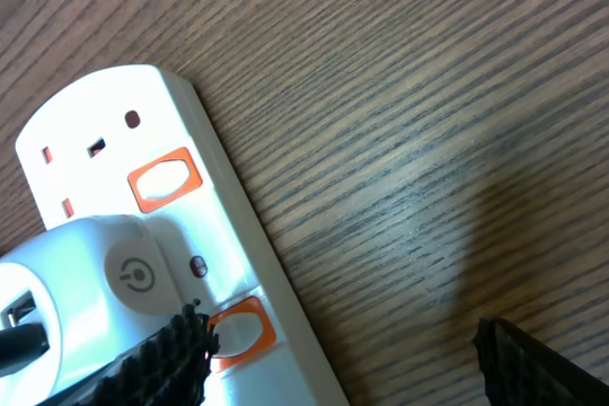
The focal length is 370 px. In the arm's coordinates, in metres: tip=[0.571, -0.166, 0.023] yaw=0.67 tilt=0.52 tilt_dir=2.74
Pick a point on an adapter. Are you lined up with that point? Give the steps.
Adapter: pixel (106, 281)
Spot straight below the gripper: (372, 309)
Offset right in the picture ≈ -0.050 m
Offset up in the picture ≈ 0.016 m
Picture right, in the arm's axes = (cos(yaw), sin(yaw)) = (cos(0.67), sin(0.67)) = (0.784, 0.621)
Picture up, in the arm's axes = (-sin(yaw), cos(yaw)) = (-0.621, 0.784)
Move = offset right × picture right + offset up × picture up = -0.050 × (0.784, 0.621) + 0.016 × (-0.621, 0.784) = (-0.049, -0.019) m
New position = tip + move = (0.571, -0.166) + (-0.049, -0.019) = (0.522, -0.185) m
Distance to move = √((-0.049)² + (-0.019)²) = 0.053 m
Lined up (within 0.02 m)? 0.053 ≥ 0.02, so no
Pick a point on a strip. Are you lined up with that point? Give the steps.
Strip: pixel (237, 244)
Spot straight below the gripper: (372, 309)
Offset right in the picture ≈ -0.039 m
Offset up in the picture ≈ 0.022 m
Picture right, in the arm's axes = (cos(yaw), sin(yaw)) = (cos(0.67), sin(0.67)) = (0.784, 0.621)
Picture up, in the arm's axes = (-sin(yaw), cos(yaw)) = (-0.621, 0.784)
Move = offset right × picture right + offset up × picture up = -0.039 × (0.784, 0.621) + 0.022 × (-0.621, 0.784) = (-0.044, -0.007) m
New position = tip + move = (0.571, -0.166) + (-0.044, -0.007) = (0.527, -0.173) m
Distance to move = √((-0.044)² + (-0.007)²) = 0.045 m
Lined up (within 0.02 m)? 0.045 ≥ 0.02, so no
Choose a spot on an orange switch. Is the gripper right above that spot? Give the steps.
Orange switch: pixel (238, 332)
Spot straight below the gripper: (372, 309)
Offset right in the picture ≈ -0.035 m
Offset up in the picture ≈ -0.004 m
Picture right, in the arm's axes = (cos(yaw), sin(yaw)) = (cos(0.67), sin(0.67)) = (0.784, 0.621)
Picture up, in the arm's axes = (-sin(yaw), cos(yaw)) = (-0.621, 0.784)
Move = offset right × picture right + offset up × picture up = -0.035 × (0.784, 0.621) + (-0.004) × (-0.621, 0.784) = (-0.025, -0.025) m
New position = tip + move = (0.571, -0.166) + (-0.025, -0.025) = (0.546, -0.191) m
Distance to move = √((-0.025)² + (-0.025)²) = 0.035 m
Lined up (within 0.02 m)? 0.035 ≥ 0.02, so no
